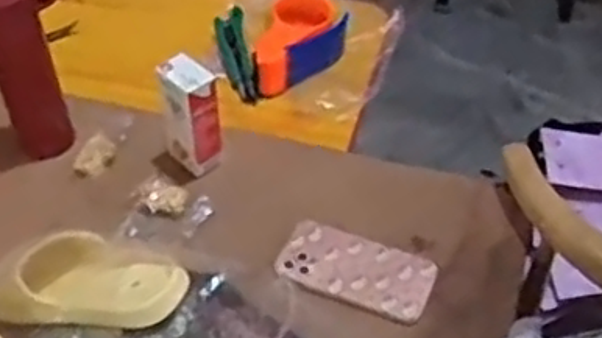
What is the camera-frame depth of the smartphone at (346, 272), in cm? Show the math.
Edges: (284, 244), (429, 297)
Physical size across the line of sight ~ 16.3 cm
Apparent size = sqrt((429 - 284)**2 + (297 - 244)**2) = 154 px
Focal length ~ 900 px
Depth = focal length * physical size / apparent size = 900 * 16.3 / 154 = 95.3 cm
